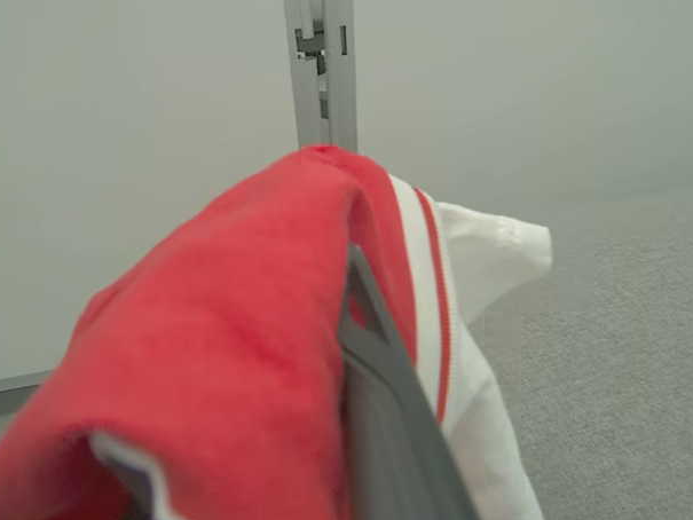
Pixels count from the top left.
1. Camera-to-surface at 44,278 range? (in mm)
686 mm.
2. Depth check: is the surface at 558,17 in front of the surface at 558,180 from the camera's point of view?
Yep.
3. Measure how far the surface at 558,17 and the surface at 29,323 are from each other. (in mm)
777 mm.
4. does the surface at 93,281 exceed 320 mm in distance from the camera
Yep.
